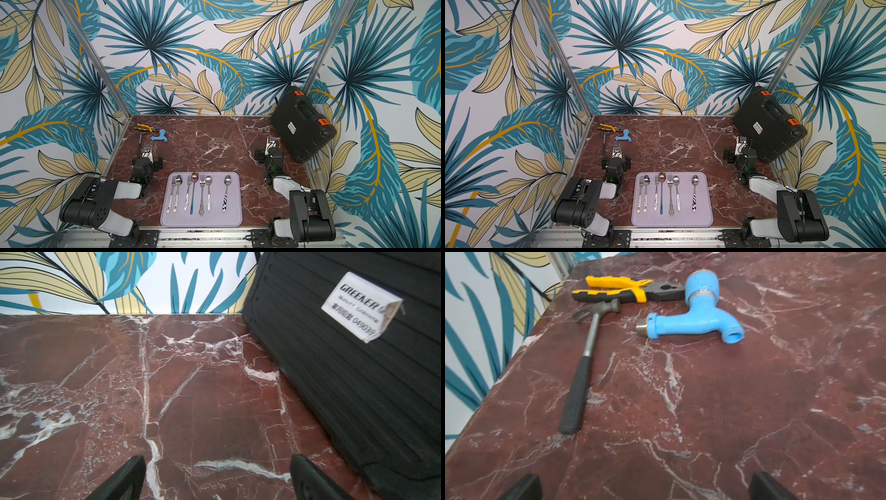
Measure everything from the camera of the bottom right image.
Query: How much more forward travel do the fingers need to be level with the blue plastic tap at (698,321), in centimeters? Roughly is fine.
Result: Roughly 15 cm
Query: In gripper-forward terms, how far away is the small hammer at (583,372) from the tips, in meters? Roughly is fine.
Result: Roughly 0.14 m
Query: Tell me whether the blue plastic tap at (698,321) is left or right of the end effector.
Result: Right
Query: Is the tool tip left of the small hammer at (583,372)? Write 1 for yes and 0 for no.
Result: 0
